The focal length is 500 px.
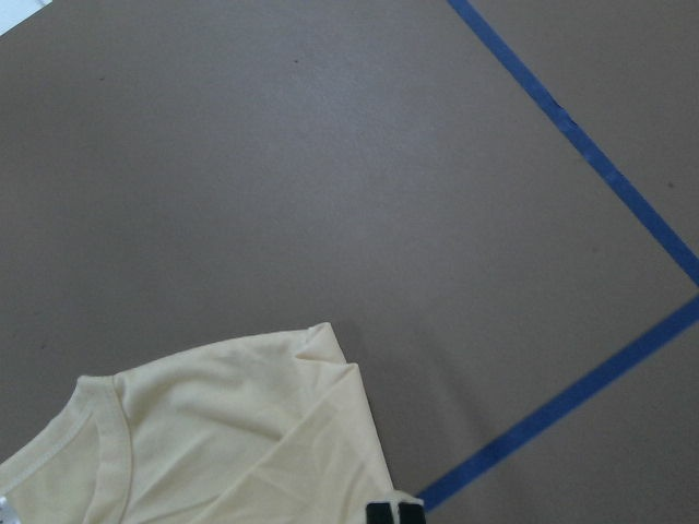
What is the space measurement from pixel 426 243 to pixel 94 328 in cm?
19.9

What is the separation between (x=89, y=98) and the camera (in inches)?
13.11

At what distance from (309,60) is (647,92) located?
0.20m

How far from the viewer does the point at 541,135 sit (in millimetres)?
287

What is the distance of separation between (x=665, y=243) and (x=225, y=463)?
0.844 feet

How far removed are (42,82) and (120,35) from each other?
62 mm

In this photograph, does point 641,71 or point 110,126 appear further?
point 110,126

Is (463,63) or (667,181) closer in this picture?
(667,181)

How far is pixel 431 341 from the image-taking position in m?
0.27

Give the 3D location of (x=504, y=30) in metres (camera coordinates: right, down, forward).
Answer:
(0.092, -0.139, 0.304)

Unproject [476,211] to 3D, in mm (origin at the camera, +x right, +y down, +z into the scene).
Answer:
(70, -28, 283)

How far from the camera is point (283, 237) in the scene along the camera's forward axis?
0.29 m

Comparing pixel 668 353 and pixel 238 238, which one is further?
pixel 238 238

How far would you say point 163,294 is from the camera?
29.5cm

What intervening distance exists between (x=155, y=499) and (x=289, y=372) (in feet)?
0.32

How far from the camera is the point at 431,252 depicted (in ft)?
0.92

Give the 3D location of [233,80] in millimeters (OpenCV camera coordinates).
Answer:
(-75, -115, 321)

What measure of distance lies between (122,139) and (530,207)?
253mm

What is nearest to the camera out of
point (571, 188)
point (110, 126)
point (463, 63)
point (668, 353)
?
point (668, 353)

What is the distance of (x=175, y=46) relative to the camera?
1.092ft

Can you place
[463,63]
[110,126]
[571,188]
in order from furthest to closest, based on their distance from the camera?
[110,126] → [463,63] → [571,188]

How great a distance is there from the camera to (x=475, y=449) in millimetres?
256

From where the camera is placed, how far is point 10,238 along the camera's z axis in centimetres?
31.7
